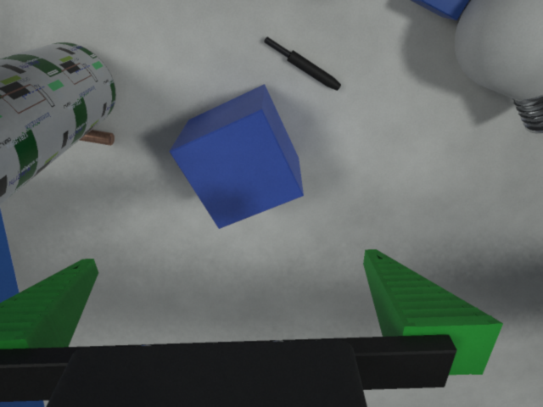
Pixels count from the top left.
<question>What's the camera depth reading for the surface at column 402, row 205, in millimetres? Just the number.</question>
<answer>296</answer>
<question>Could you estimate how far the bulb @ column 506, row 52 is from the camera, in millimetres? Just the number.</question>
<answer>189</answer>
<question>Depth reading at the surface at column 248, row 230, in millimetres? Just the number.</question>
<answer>309</answer>
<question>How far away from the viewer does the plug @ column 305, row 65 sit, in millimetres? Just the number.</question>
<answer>237</answer>
